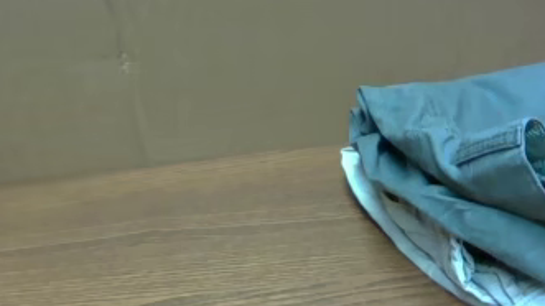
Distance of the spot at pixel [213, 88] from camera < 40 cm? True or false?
False.
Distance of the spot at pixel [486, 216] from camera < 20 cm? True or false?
False.
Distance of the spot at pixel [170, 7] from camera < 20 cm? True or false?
False.
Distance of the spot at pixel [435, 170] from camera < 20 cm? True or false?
False.
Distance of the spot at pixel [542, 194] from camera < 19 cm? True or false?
False.
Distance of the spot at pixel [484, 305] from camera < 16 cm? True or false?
False.
